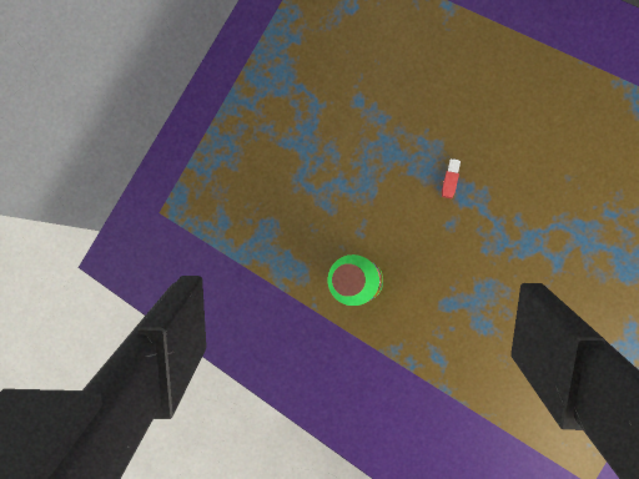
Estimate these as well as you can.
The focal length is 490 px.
Query: how far away is the plug at (x=451, y=179) from the camera in this shot
a: 29.1 cm
b: 54.8 cm
Result: b
Query: Taking depth into account, what's the distance between point (x=300, y=399) and the bottle at (x=355, y=280)?
a: 78.6 cm
b: 10.4 cm
c: 40.0 cm
d: 20.4 cm
Result: d
Query: Give me the depth of the bottle at (x=355, y=280).
a: 44.7 cm
b: 83.7 cm
Result: a
Query: In terms of distance from the camera, does point (x=220, y=433) exceed point (x=122, y=119)?
a: Yes
b: No
Result: a
Query: the depth at point (x=245, y=399)?
a: 306.3 cm
b: 64.6 cm
c: 140.6 cm
d: 666.9 cm
Result: c
Query: Give the depth of point (x=252, y=122) relative to the camera.
a: 129.7 cm
b: 61.2 cm
c: 275.1 cm
d: 583.5 cm
Result: b
Query: Let me know the depth of point (x=439, y=10).
a: 207.0 cm
b: 391.0 cm
c: 58.0 cm
d: 109.6 cm
Result: c
